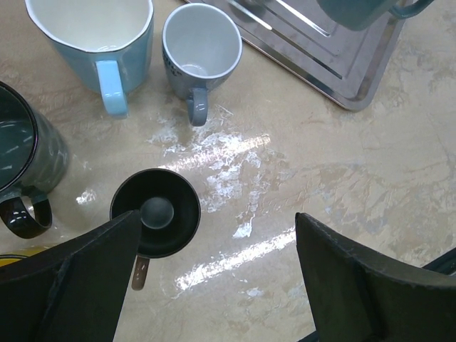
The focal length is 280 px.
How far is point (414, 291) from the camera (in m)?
0.054
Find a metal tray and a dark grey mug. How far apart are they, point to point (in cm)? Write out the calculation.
Metal tray: pixel (340, 60), depth ≈ 37.7 cm
Dark grey mug: pixel (33, 152), depth ≈ 19.0 cm
Difference in the image plane ≈ 31.7 cm
Depth difference = 37.7 - 19.0 = 18.7 cm
Distance = √(difference in the image plane² + depth difference²) = √(31.7² + 18.7²) = 36.8 cm
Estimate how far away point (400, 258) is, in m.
0.363
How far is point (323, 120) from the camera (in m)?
0.359
